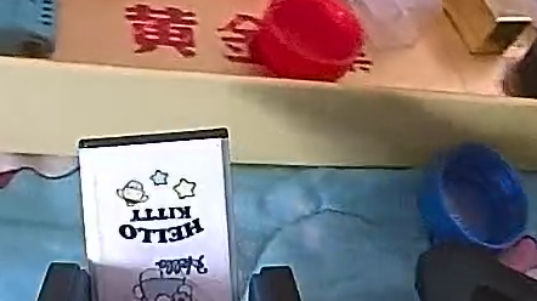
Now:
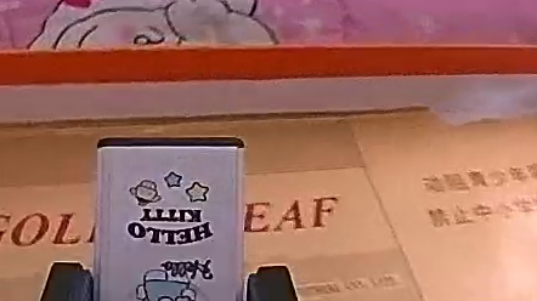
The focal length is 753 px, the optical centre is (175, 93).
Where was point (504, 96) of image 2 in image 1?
out of view
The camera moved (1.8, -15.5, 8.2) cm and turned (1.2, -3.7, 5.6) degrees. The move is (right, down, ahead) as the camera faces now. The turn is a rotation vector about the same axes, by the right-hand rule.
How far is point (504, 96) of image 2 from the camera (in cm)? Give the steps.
Match in image 1: out of view, so can't triangulate
Depth by eye ~ 27.2 cm
